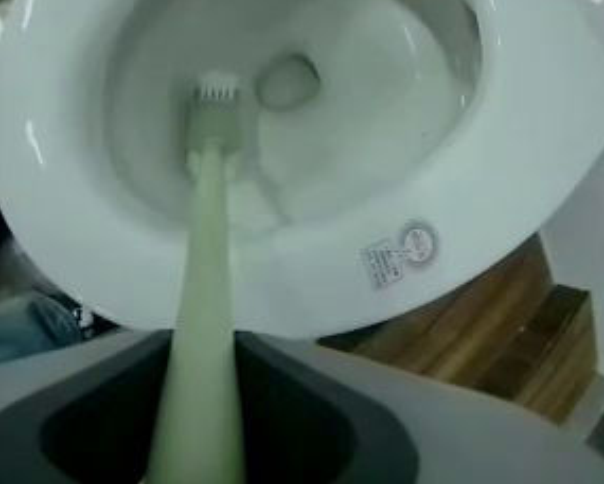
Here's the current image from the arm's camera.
Q1. Report the depth value at the surface at (397, 327).
A. 249 millimeters
B. 391 millimeters
C. 615 millimeters
D. 968 millimeters
A1. C.

Q2. Report the depth value at the bowl near (488, 96).
A. 208 millimeters
B. 335 millimeters
C. 129 millimeters
D. 541 millimeters
A2. A.

Q3. Report the depth value at the pale green toilet brush near (204, 319).
A. 216 millimeters
B. 109 millimeters
A3. B.

Q4. Report the depth value at the surface at (393, 68).
A. 562 millimeters
B. 356 millimeters
A4. B.

Q5. Report the depth value at the surface at (147, 279).
A. 66 millimeters
B. 144 millimeters
A5. B.

Q6. Report the depth value at the surface at (54, 139).
A. 114 millimeters
B. 64 millimeters
A6. A.

